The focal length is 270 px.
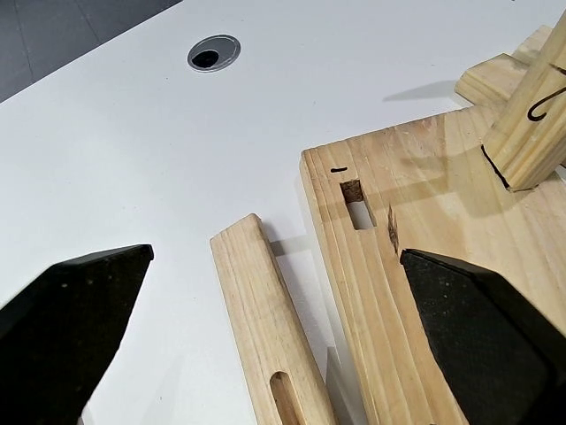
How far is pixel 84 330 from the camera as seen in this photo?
0.06 meters

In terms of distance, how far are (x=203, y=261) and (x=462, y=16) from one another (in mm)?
335

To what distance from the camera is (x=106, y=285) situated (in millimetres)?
70

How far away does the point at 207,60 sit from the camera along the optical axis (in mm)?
292

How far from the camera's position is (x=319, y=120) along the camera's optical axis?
23.3 cm

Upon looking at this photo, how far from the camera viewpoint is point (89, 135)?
0.27 meters

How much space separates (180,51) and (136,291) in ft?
1.06

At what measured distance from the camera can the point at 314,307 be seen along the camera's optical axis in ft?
0.55

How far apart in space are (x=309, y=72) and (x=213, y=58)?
4.35 inches

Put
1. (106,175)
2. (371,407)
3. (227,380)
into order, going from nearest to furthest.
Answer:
(371,407), (227,380), (106,175)

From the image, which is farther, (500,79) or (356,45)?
(356,45)

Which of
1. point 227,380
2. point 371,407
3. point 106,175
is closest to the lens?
point 371,407

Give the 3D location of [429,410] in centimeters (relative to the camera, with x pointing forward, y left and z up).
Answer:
(12.1, -6.6, -8.1)

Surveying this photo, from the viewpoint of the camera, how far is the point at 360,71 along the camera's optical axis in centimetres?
25.0

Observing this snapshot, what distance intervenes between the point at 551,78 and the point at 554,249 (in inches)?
3.27

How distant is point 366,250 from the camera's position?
155mm

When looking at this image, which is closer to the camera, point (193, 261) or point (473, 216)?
point (473, 216)

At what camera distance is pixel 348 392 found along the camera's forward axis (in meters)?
0.15

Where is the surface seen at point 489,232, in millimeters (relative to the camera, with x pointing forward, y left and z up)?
(145, -112, 0)

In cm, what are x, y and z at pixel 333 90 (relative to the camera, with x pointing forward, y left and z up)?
(24.5, -4.6, 12.9)

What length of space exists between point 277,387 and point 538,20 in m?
0.38

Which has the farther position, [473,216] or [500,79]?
[500,79]

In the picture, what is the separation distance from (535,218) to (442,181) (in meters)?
0.05
